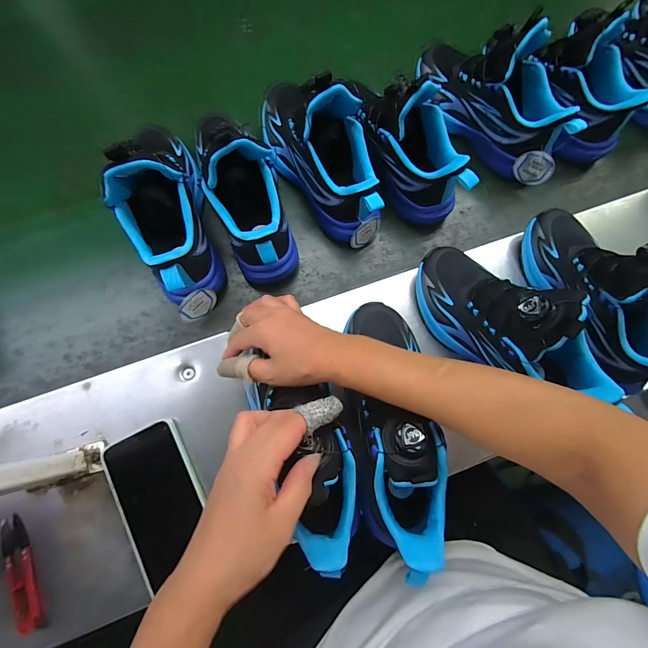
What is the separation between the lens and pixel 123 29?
0.569 meters

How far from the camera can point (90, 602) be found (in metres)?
0.381

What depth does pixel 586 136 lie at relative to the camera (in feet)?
1.601

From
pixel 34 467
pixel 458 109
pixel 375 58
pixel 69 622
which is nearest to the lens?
pixel 34 467

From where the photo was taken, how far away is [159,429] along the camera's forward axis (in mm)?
396

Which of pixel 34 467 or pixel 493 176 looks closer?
pixel 34 467

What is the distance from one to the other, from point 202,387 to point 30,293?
0.258 meters

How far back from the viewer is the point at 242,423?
0.950 feet

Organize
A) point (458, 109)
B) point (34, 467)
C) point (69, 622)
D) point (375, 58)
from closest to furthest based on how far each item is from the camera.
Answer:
point (34, 467) → point (69, 622) → point (458, 109) → point (375, 58)

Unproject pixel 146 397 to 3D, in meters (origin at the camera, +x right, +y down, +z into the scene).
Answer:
(-0.195, 0.081, 0.413)

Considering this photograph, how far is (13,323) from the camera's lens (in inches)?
17.95

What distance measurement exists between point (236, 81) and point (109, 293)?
36.5 centimetres

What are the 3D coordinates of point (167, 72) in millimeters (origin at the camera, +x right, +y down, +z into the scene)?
(-237, -385, 545)

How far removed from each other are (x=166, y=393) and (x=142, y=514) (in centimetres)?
11.9

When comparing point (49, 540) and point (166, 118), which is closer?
point (49, 540)

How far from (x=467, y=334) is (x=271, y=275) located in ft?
0.773

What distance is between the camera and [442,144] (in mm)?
427

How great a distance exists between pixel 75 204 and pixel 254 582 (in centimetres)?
51.9

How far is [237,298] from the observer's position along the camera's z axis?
1.540ft

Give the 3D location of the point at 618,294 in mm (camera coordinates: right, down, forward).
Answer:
(281, -28, 329)

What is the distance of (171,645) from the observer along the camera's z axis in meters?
0.206

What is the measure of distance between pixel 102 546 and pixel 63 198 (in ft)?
1.433

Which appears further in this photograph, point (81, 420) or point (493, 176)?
point (493, 176)
